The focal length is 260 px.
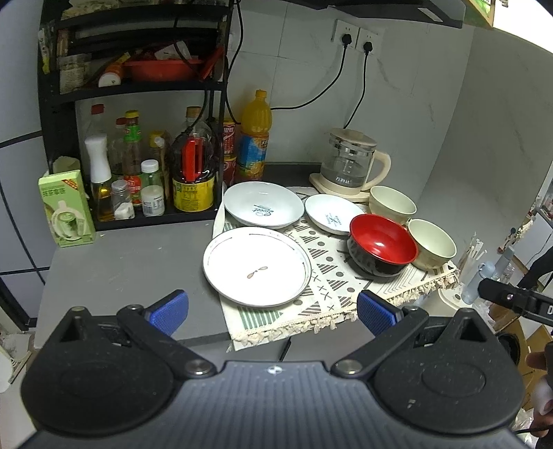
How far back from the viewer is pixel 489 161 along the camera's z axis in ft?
2.72

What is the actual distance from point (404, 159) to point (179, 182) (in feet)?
3.16

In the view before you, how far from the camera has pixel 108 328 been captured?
7.7 cm

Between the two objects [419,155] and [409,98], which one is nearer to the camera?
[409,98]

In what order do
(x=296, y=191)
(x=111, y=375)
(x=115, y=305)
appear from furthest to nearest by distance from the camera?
(x=296, y=191) → (x=115, y=305) → (x=111, y=375)

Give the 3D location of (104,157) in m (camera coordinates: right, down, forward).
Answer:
(-0.353, -0.151, 0.438)

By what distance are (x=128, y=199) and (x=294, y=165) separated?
528 mm

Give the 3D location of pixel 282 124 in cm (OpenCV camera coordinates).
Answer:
(2.7, -31.8, 73.6)

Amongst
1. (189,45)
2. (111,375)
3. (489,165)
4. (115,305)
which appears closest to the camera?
(111,375)

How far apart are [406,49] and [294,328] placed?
0.98 meters

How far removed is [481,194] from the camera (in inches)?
35.38

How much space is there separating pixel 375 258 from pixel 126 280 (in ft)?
1.54

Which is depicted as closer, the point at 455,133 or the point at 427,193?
the point at 455,133

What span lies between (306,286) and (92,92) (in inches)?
21.42

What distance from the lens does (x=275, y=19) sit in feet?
1.68

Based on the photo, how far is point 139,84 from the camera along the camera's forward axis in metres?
0.38

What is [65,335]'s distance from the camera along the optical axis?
64 mm

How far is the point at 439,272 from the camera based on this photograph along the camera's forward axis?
57.9cm

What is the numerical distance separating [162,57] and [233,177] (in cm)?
38.6

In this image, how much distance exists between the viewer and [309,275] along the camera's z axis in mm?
453

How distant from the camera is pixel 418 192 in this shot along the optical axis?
4.036ft

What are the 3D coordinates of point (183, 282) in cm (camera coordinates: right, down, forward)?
(-16.3, 9.6, 43.9)
